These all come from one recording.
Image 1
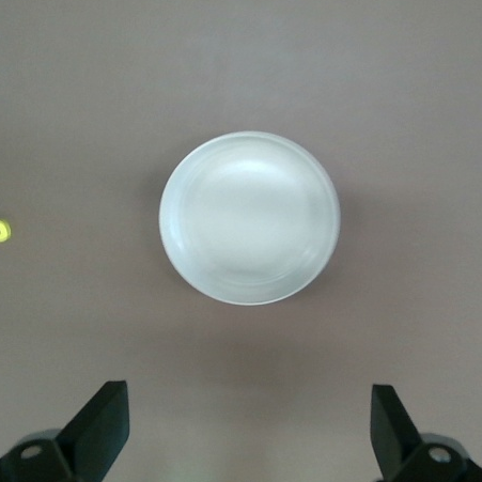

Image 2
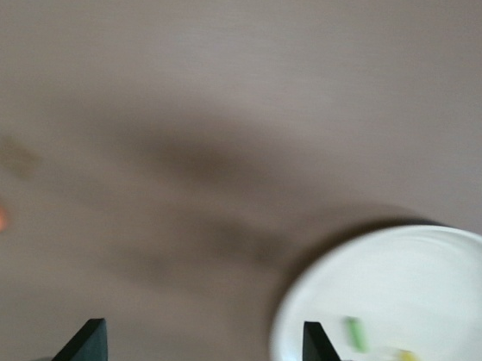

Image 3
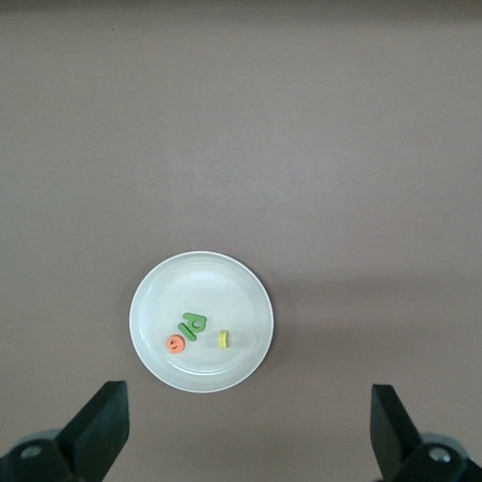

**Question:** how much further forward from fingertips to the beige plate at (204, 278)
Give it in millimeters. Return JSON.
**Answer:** {"result_mm": 419}

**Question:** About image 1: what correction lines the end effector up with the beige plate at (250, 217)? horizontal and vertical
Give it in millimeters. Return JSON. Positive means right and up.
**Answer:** {"right_mm": -21, "up_mm": 51}

